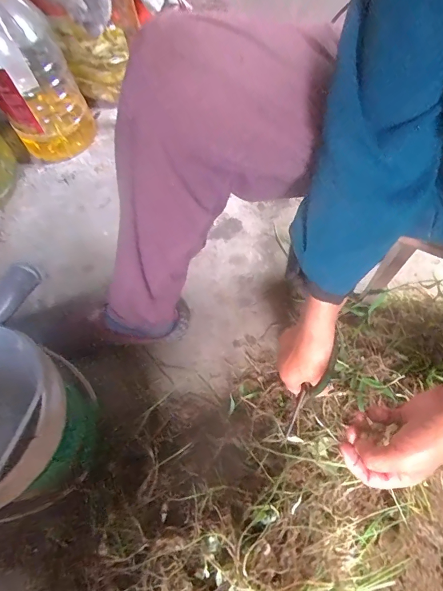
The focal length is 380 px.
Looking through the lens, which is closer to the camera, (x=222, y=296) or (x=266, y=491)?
(x=266, y=491)

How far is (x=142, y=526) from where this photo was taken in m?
0.51

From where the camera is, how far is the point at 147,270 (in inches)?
21.09

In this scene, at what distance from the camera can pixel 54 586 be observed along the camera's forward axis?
1.757 ft

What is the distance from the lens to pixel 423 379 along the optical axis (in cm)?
56.4

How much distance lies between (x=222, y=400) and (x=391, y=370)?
276 millimetres

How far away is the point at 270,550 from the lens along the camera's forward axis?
1.463 ft

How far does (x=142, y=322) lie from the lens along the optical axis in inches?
23.90

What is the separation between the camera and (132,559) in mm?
489

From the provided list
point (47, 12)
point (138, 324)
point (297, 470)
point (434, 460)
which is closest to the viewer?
point (434, 460)

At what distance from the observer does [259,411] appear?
1.972 feet

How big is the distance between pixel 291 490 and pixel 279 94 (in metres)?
0.50

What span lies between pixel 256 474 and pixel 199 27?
52.5 cm

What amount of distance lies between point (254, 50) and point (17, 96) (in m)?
0.69

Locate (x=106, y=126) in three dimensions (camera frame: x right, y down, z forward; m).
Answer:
(-0.277, -0.411, 0.985)

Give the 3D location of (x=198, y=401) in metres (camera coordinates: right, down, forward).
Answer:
(-0.035, 0.177, 0.628)

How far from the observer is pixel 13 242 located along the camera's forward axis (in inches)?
34.02

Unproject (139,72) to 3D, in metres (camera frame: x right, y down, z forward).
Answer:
(-0.072, -0.203, 0.366)

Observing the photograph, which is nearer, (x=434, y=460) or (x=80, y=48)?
(x=434, y=460)

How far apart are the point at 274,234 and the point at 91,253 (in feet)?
1.22

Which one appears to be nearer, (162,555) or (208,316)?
(162,555)

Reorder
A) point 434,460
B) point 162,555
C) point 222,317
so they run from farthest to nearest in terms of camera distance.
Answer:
1. point 222,317
2. point 162,555
3. point 434,460

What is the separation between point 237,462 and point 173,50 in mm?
500
